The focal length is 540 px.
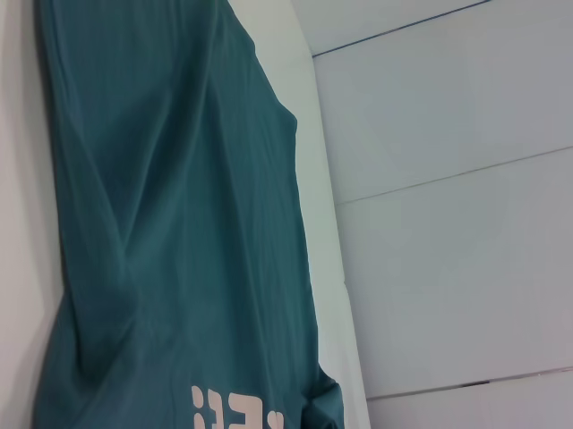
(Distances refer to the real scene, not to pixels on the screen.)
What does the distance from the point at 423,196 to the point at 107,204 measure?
2.890 feet

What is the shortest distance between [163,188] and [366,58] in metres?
0.983

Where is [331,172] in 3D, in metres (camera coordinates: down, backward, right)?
(-0.095, -1.138, 0.106)

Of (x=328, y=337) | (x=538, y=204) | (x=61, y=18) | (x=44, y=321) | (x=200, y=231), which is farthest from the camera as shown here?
(x=538, y=204)

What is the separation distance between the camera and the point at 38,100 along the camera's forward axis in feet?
0.848

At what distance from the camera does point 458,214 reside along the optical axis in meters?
1.015

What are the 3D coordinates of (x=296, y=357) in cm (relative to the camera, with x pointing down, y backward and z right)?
(14.0, -54.9, 1.6)

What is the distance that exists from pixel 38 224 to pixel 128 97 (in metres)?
0.125

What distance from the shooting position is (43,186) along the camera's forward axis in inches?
9.73

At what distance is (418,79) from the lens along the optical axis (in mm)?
1155

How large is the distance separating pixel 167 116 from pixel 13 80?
13.8cm

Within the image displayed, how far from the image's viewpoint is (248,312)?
422mm

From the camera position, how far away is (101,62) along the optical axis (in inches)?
12.43

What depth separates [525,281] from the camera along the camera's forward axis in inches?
36.71

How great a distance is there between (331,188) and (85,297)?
0.911 metres

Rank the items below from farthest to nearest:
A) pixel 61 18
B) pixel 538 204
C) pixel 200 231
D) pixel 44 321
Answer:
pixel 538 204 → pixel 200 231 → pixel 61 18 → pixel 44 321

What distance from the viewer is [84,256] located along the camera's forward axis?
0.789ft

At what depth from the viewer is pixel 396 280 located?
1006mm

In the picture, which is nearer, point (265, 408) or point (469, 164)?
point (265, 408)

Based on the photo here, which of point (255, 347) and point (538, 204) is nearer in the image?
point (255, 347)

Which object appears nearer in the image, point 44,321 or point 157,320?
point 44,321

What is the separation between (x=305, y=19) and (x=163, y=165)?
91.9 cm

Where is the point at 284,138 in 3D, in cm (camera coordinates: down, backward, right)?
(-10.9, -73.8, 0.4)
